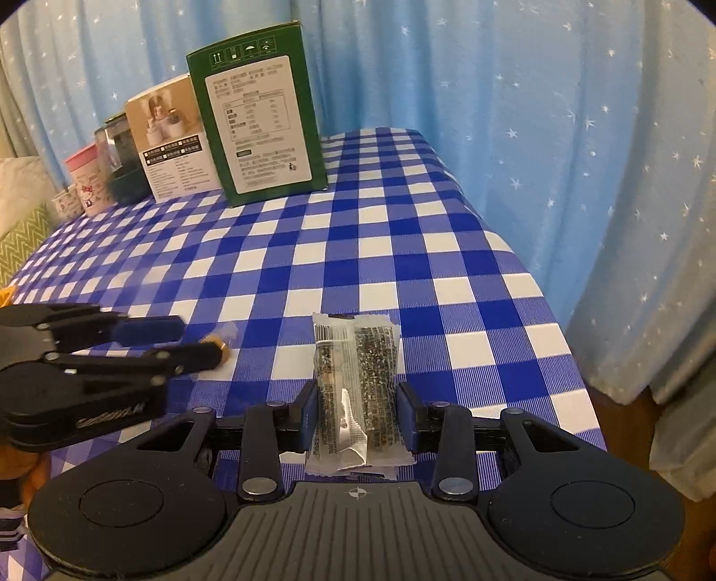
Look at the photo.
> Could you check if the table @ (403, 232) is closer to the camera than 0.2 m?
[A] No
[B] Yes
[A] No
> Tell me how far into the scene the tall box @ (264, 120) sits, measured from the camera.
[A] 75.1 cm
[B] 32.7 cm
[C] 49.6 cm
[B] 32.7 cm
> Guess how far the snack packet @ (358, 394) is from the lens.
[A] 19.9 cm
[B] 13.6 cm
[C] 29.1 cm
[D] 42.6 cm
[B] 13.6 cm
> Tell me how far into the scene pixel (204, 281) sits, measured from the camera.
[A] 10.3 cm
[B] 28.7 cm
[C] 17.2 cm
[B] 28.7 cm
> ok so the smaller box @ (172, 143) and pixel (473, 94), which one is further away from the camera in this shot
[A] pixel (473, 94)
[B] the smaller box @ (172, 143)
[A] pixel (473, 94)
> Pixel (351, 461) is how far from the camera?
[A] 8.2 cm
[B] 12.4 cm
[B] 12.4 cm
